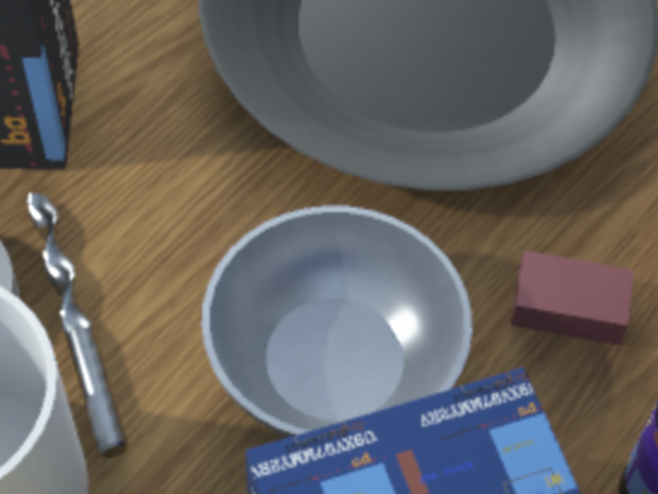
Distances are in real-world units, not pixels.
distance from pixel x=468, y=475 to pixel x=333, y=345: 122 mm
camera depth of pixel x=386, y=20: 718 mm
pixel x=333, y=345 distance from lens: 621 mm
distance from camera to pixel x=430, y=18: 719 mm
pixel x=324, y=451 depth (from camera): 519 mm
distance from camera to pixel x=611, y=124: 663 mm
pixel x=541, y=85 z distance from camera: 699 mm
